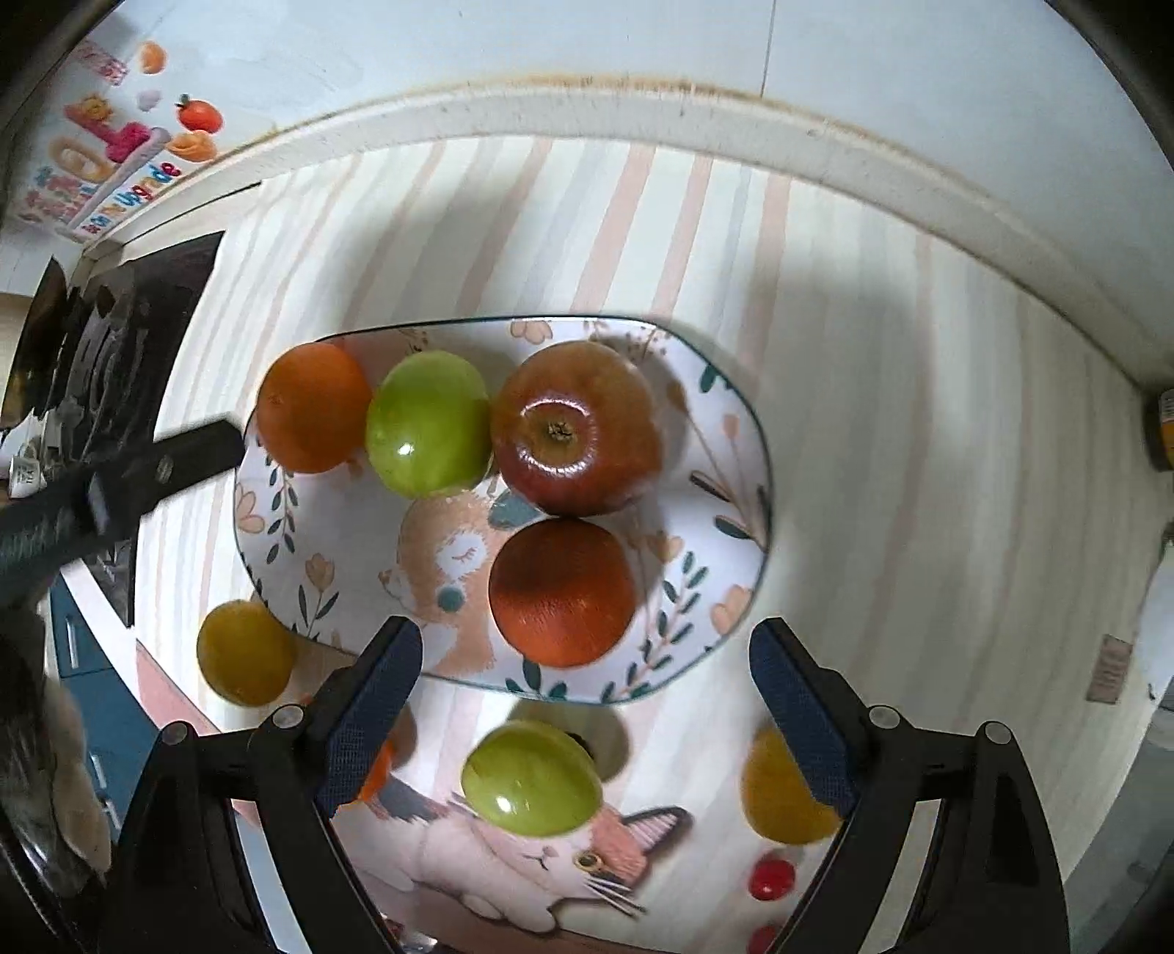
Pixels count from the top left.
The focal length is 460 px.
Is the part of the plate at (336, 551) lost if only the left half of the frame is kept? no
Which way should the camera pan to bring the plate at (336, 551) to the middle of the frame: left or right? left
